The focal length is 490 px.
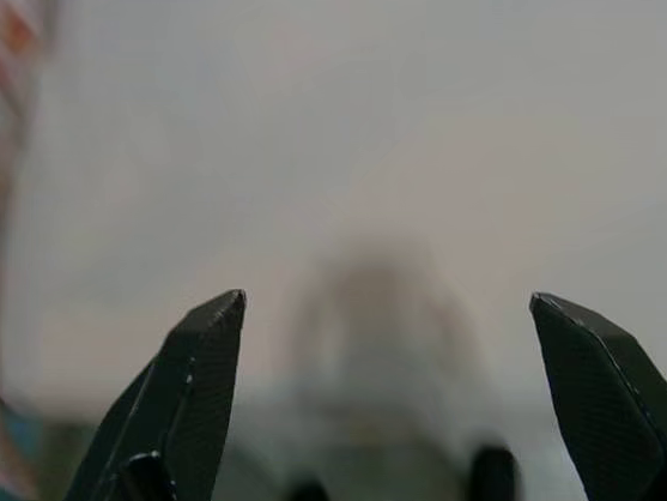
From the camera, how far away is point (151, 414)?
7.2 cm

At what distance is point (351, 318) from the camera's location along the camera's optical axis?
0.907ft

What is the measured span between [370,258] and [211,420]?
19.5cm

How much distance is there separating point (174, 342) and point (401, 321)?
19.2 centimetres

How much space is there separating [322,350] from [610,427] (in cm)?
22.3

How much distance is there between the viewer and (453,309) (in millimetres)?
252

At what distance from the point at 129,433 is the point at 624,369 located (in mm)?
76

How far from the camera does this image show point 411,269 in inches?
10.39

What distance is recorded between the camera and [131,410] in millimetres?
73

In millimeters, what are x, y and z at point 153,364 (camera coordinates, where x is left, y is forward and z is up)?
(29, 80, -19)

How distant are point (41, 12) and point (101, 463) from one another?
1.777 ft

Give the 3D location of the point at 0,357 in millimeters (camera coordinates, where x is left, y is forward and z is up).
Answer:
(244, 366, -79)

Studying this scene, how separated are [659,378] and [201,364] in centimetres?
7.4

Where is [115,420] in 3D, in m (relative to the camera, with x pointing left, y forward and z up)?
(0.032, 0.072, -0.025)

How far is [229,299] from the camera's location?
10.7 cm

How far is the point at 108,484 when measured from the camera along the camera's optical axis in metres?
0.063

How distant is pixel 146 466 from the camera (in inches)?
2.63

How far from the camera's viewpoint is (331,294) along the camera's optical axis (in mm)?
281
